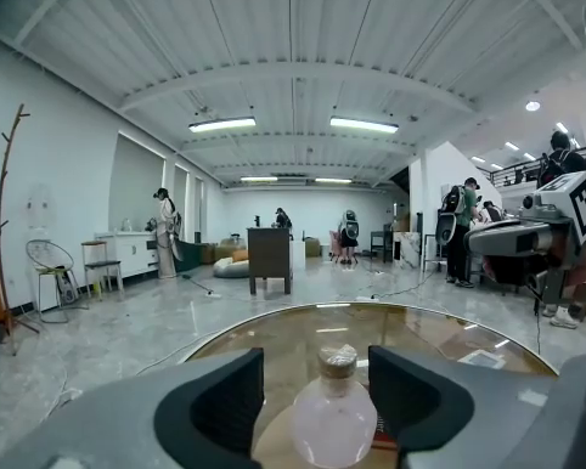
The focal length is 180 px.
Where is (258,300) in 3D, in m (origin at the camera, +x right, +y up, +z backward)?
(-0.370, -0.681, -1.817)

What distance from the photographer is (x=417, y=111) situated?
2514 mm

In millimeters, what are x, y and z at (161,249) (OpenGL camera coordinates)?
(-2297, -201, -2874)

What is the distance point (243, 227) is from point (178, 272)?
2904 mm

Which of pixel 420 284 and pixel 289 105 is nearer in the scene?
pixel 420 284

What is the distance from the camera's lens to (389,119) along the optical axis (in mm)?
2959

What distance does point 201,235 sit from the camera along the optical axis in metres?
5.48

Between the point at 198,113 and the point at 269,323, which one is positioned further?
the point at 198,113

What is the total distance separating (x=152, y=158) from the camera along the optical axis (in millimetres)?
3385

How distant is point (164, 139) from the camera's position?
3.33 meters

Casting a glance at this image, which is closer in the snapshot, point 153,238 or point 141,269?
point 141,269

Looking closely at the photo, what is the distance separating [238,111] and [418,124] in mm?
3325

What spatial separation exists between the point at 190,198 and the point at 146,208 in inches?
68.84

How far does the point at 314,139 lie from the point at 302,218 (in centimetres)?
244.6

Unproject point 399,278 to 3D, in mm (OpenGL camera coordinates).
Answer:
(1701, -680, -2582)

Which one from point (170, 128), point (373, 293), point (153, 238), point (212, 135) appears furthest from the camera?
point (212, 135)

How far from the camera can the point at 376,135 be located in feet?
11.85

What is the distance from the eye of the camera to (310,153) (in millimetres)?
4804

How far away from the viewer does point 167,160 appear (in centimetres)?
385.1

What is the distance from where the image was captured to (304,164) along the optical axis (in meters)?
5.47

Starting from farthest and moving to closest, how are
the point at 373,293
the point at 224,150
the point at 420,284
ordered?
the point at 224,150, the point at 420,284, the point at 373,293

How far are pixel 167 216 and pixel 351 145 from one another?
400.4cm

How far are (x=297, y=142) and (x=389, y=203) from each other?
11.650ft
